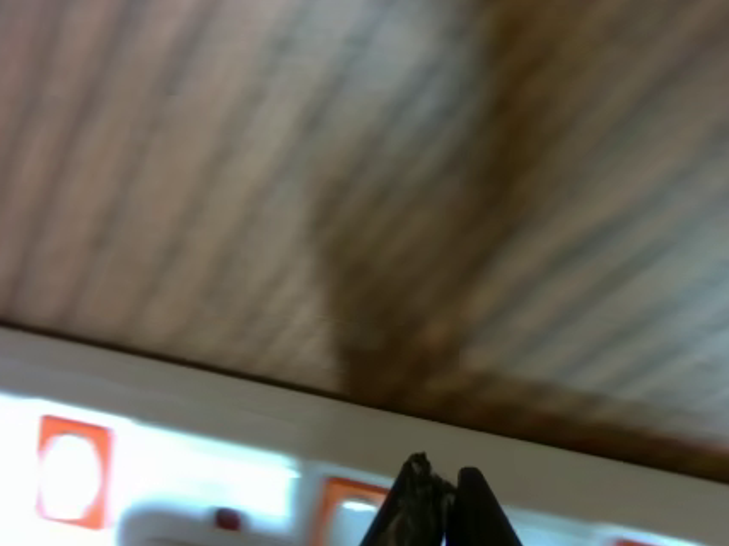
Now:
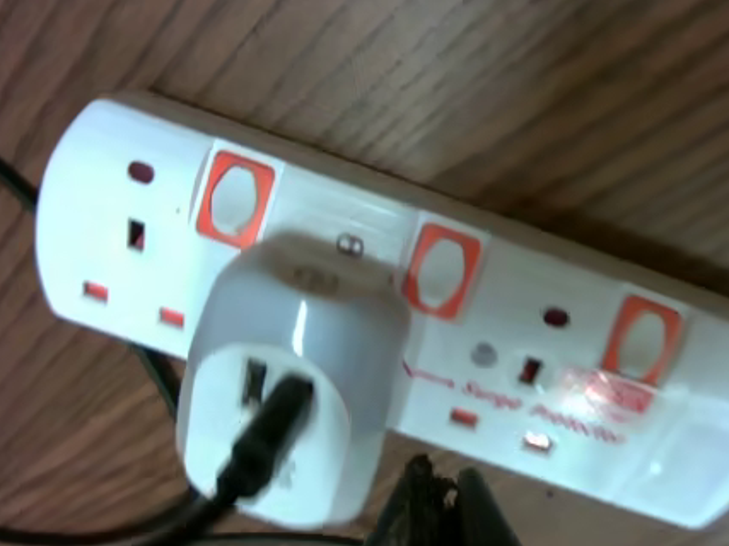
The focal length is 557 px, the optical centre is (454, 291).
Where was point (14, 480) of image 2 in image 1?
out of view
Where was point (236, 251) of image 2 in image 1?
[92, 533]
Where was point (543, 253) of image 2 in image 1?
hidden
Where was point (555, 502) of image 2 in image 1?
out of view
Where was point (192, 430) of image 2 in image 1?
out of view
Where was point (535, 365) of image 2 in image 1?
out of view
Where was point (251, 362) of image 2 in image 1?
out of view
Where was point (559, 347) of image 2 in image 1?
out of view
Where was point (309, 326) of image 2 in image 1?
out of view
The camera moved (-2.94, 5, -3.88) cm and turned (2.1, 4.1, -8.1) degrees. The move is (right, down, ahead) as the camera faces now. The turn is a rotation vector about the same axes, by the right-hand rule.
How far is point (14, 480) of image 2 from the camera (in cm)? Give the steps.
Match in image 1: out of view, so can't triangulate
Depth ≈ 22.7 cm
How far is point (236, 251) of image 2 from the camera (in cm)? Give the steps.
Match in image 1: (92, 533)
Lens distortion: small
Without the rotation = (92, 533) rotated by (-2.1, -4.1, 8.1) degrees = (-9, 511)
Parallax in y = 511 − 251 = 260 px
Pixels from centre = 511 − 291 = 220 px
Depth = (focal length × move down − pixels from centre × move ahead) / parallax = (557 × 5 − 220 × (-3.88)) / 260 = (2785 − (-853.6)) / 260 = 3638.6 / 260 = 14.0 cm
